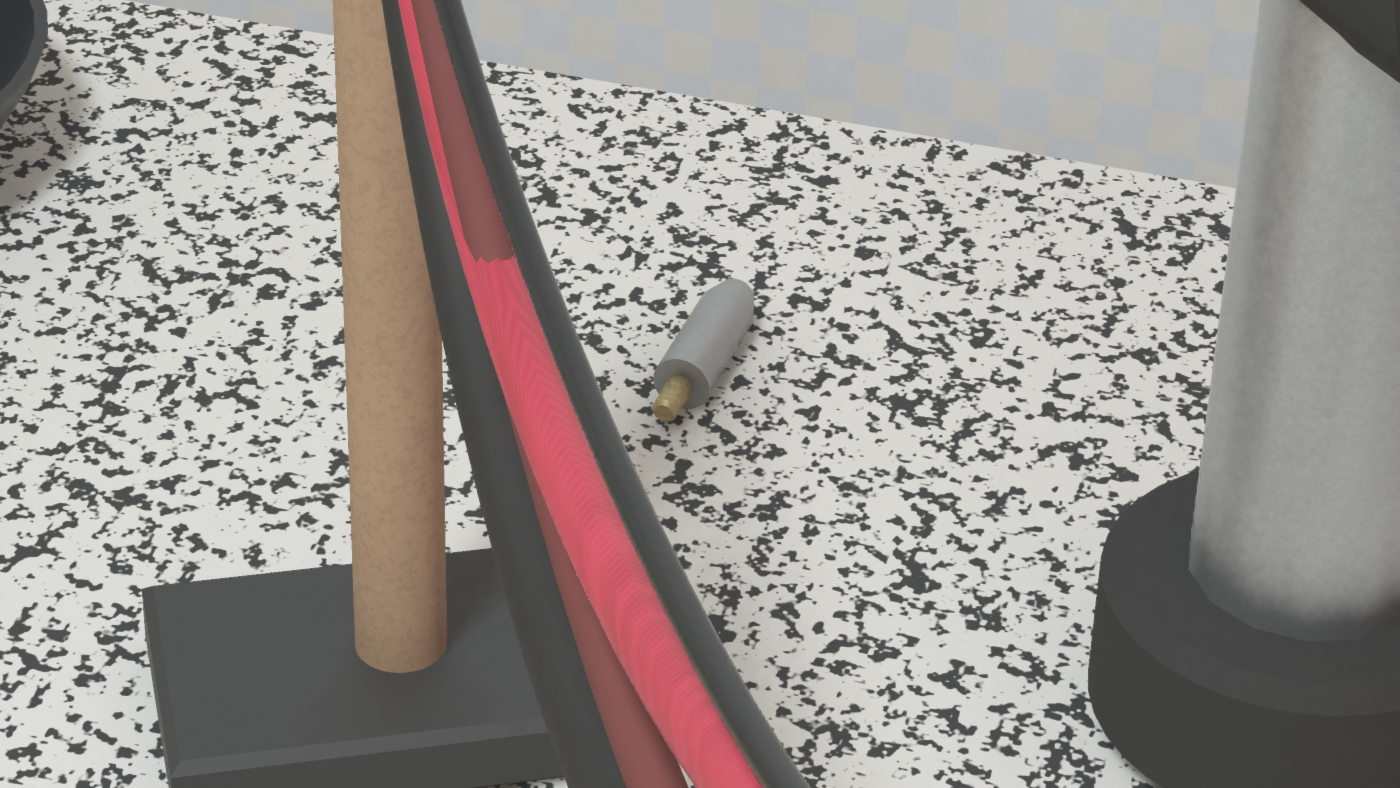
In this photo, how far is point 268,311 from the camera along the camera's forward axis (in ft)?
2.634

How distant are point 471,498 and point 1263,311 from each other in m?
0.187

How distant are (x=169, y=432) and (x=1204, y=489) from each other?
22.3 cm

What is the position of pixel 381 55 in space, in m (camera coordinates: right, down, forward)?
(-0.052, -0.055, 0.606)

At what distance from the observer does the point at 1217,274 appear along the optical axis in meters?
0.825

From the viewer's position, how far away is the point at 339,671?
68.1 centimetres

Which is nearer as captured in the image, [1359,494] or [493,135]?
[493,135]

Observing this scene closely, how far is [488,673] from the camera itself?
682 mm

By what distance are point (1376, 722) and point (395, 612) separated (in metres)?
0.177

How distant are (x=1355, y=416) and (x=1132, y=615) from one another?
62 mm

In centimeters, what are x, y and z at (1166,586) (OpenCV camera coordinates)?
(8.5, 3.5, 67.6)

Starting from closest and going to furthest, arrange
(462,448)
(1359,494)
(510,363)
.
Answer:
(510,363), (1359,494), (462,448)

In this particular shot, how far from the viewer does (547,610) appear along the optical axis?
1.604 feet

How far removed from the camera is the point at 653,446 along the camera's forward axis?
2.514ft

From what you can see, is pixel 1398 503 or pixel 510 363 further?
pixel 1398 503

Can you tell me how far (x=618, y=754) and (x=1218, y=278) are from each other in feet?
1.364

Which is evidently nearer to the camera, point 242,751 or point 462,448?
point 242,751

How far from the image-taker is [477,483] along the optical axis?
518 mm

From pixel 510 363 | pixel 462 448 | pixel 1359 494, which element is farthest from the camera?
pixel 462 448

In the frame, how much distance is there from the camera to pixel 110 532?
73.8 cm

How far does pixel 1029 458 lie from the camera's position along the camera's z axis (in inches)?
30.18

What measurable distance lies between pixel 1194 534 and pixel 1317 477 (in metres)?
0.037

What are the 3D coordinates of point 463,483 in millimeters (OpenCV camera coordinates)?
(-48, 18, 754)
